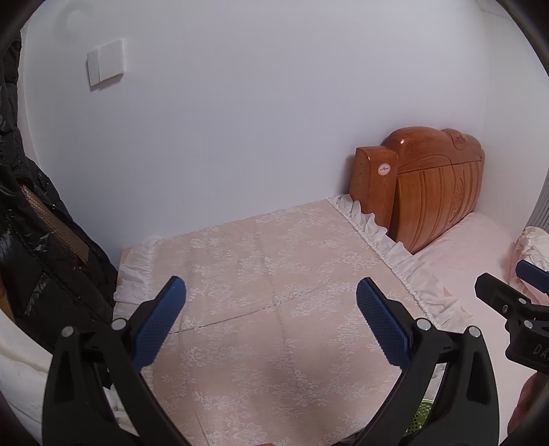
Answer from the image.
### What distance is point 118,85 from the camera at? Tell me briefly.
Measured from the camera, point 118,85 is 29.2 centimetres away.

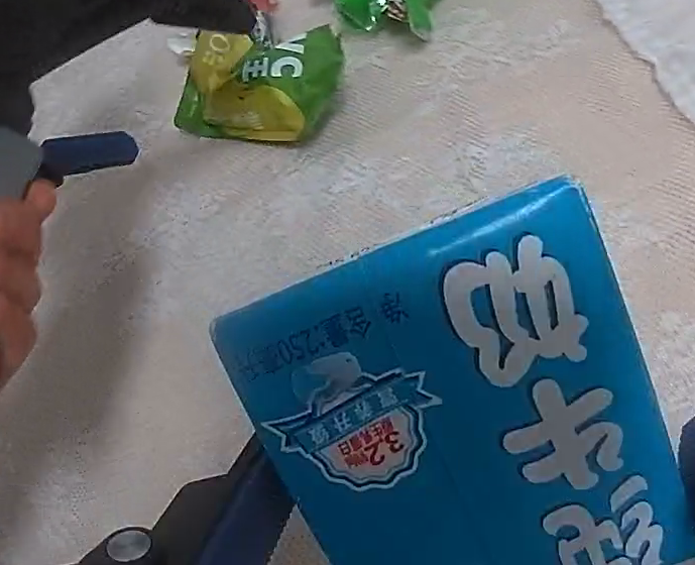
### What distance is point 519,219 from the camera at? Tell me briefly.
Measured from the camera, point 519,219 is 8.1 centimetres away.

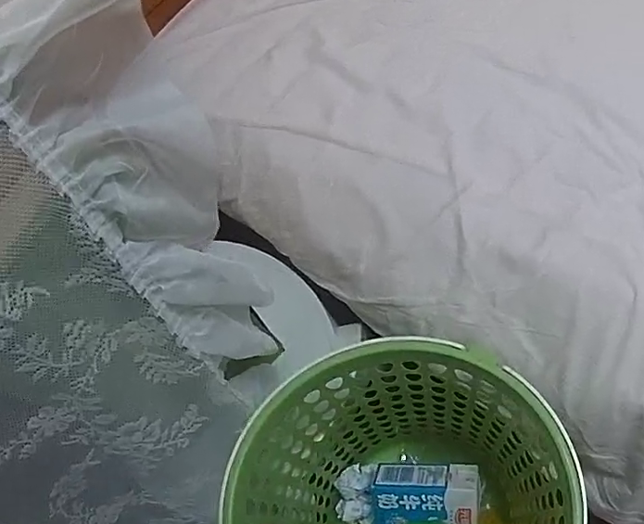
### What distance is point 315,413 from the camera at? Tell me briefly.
Measured from the camera, point 315,413 is 46.4 centimetres away.

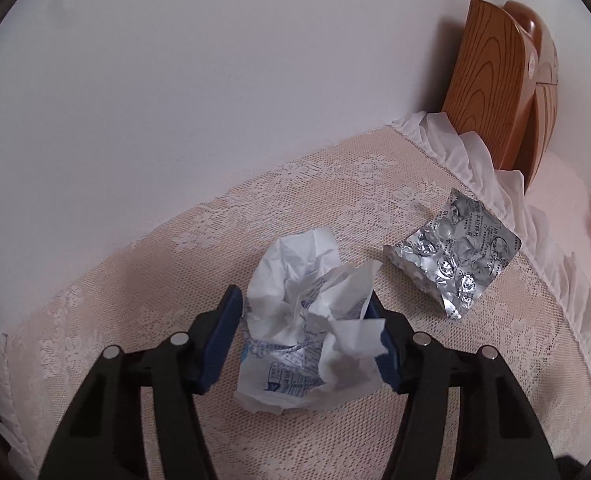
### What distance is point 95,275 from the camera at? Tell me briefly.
Measured from the camera, point 95,275 is 15.6 centimetres away.

